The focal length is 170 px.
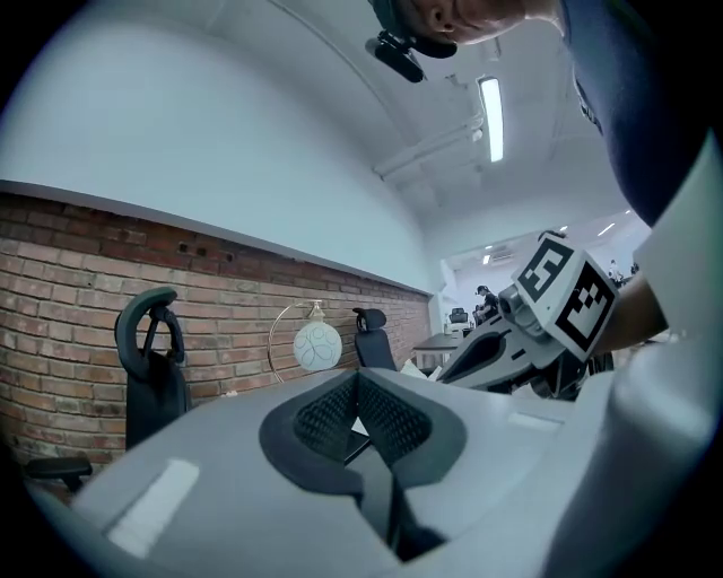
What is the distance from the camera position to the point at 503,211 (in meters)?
2.35

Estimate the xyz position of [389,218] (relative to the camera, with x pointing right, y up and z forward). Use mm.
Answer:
(363, 775, 1857)

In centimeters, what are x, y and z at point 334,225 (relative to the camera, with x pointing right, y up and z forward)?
(-14.2, 38.4, 103.6)

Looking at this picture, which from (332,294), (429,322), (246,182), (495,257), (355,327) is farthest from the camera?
(495,257)

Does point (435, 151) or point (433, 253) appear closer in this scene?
point (435, 151)

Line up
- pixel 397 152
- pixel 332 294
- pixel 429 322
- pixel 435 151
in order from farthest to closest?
1. pixel 429 322
2. pixel 397 152
3. pixel 435 151
4. pixel 332 294

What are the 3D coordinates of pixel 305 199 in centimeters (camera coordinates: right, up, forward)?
(-28.6, 48.0, 86.1)

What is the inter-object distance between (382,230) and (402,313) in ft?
3.30

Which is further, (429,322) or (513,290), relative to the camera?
(429,322)

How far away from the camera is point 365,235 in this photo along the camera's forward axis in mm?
1337

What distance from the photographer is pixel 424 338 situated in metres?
2.58

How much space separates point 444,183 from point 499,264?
365.2 cm

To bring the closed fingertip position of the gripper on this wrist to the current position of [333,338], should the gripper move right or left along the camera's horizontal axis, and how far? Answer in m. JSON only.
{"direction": "left", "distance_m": 0.071}

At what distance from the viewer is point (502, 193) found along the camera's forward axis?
2338mm

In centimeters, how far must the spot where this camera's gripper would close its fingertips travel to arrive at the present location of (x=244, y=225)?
69.8

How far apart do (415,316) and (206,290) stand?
235.2cm

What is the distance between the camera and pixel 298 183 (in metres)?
0.84

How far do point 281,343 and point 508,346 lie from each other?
829 millimetres

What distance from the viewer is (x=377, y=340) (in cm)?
114.3

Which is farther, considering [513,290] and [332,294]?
[332,294]

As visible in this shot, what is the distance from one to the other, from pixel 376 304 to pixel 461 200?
2902mm

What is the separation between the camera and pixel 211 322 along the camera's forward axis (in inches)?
20.58

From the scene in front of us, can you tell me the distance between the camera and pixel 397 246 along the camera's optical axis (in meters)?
1.88

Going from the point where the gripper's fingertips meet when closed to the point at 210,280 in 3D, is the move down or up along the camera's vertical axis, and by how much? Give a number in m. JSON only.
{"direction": "up", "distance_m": 0.074}

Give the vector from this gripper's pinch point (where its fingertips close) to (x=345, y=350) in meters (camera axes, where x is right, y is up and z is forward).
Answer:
(-0.090, -0.376, 0.974)

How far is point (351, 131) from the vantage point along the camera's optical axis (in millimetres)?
1563

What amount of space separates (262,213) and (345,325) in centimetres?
82.4
